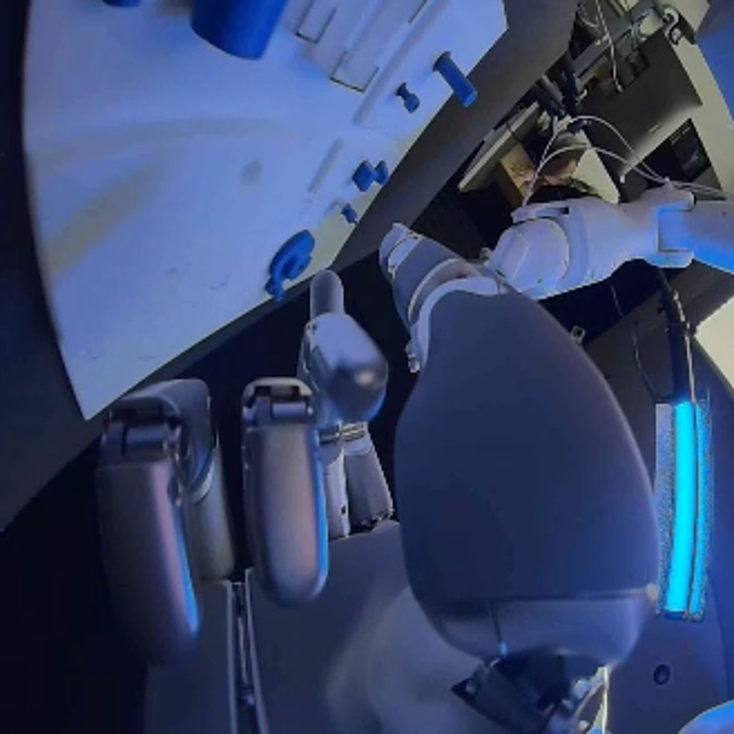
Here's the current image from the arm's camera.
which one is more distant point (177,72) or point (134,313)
Point (134,313)
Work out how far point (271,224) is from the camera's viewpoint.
25.6 cm
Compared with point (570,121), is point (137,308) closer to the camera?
Yes
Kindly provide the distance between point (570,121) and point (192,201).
88.0 cm
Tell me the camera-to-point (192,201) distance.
16.0 cm
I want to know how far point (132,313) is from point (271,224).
13.3 cm
